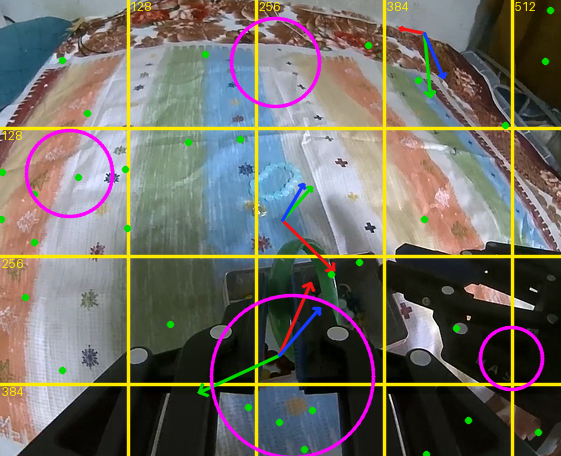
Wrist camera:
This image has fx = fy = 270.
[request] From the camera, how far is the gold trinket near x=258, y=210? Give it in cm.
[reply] 32.5 centimetres.
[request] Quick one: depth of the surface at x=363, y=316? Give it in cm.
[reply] 25.8 centimetres.
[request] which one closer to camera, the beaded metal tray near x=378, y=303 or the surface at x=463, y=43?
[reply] The beaded metal tray near x=378, y=303.
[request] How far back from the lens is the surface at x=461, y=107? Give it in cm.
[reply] 71.6 centimetres.
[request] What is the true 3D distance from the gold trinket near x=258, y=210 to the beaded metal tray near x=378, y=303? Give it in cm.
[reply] 17.5 centimetres.
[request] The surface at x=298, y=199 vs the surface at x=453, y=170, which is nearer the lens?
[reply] The surface at x=298, y=199.
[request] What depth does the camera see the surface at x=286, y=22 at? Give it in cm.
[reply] 68.7 centimetres.
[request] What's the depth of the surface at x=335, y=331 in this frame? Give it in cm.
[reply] 7.9 centimetres.
